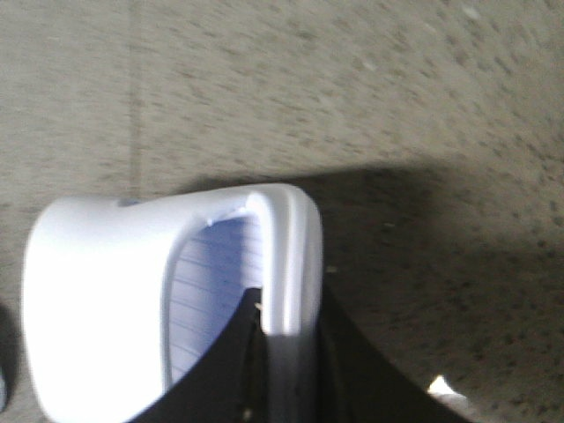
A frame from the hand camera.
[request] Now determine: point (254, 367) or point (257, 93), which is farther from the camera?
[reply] point (257, 93)
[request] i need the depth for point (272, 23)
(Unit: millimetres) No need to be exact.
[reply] 212
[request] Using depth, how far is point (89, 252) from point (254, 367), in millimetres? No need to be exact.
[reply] 88
